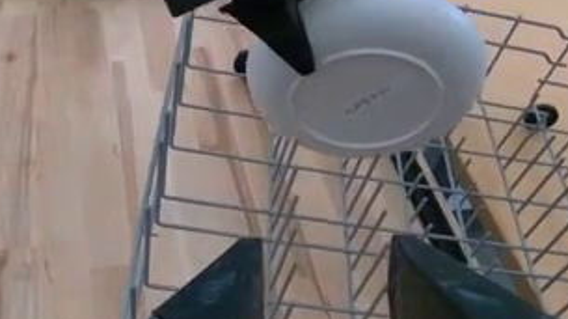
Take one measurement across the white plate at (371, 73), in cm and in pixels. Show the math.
Real size ≈ 18.8 cm
Edges: (248, 70), (485, 70)
Size in the image = 485 - 248 = 237 px
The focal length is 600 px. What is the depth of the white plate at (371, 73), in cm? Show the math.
Distance from the camera = focal length * real size / size in the image = 600 * 18.8 / 237 = 47.6 cm
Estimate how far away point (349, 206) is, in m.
0.66
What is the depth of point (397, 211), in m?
0.68
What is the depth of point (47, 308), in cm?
53.5
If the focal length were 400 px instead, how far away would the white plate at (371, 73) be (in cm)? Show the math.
Distance from the camera = focal length * real size / size in the image = 400 * 18.8 / 237 = 31.7 cm
